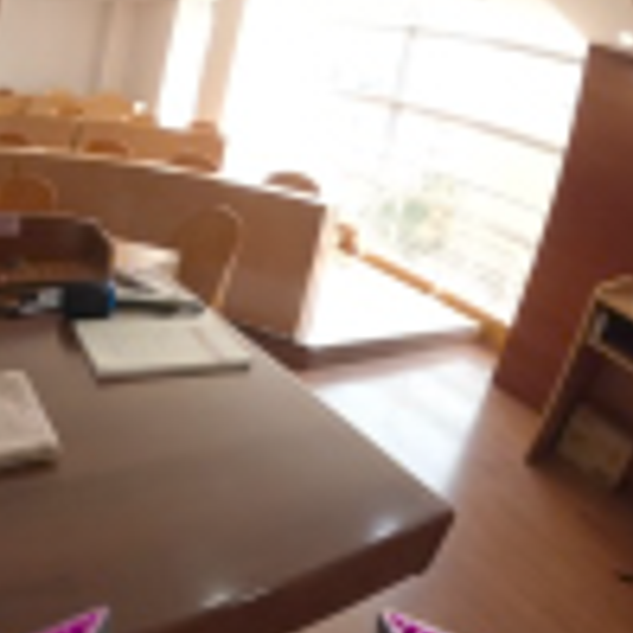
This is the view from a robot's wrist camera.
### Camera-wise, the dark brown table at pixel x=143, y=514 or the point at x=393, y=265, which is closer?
the dark brown table at pixel x=143, y=514

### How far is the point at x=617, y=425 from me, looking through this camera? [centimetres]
around 303 centimetres

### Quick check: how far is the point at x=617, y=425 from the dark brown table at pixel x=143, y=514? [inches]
around 128 inches

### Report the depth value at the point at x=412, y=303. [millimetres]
around 4657 millimetres

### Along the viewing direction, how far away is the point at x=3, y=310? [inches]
around 34 inches

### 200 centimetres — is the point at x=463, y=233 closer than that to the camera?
no

